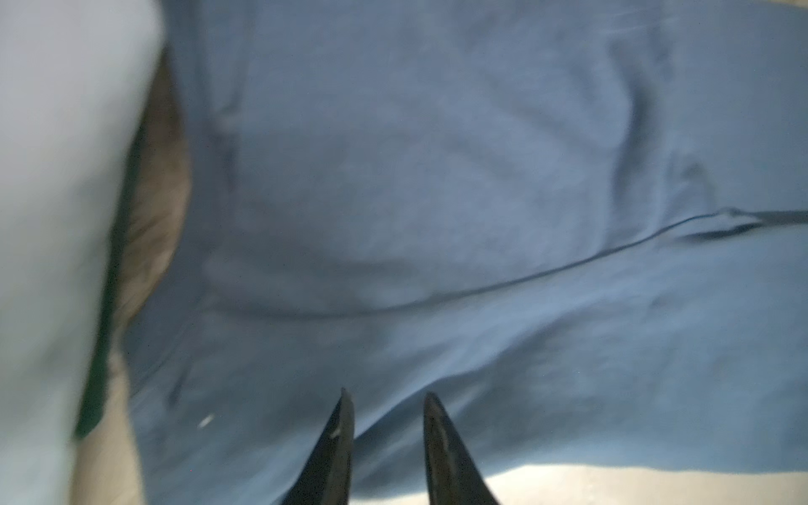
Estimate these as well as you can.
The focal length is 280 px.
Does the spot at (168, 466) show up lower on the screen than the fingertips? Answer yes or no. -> yes
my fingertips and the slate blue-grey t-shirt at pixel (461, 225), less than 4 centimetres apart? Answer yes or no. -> no
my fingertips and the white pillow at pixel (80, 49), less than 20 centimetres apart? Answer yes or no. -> yes
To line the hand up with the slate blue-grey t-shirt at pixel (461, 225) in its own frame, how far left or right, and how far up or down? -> right: 3.3 centimetres and up: 4.0 centimetres
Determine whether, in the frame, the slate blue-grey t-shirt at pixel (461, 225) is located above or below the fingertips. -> above
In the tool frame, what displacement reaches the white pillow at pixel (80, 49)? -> left: 8.7 centimetres, up: 9.8 centimetres and forward: 3.5 centimetres
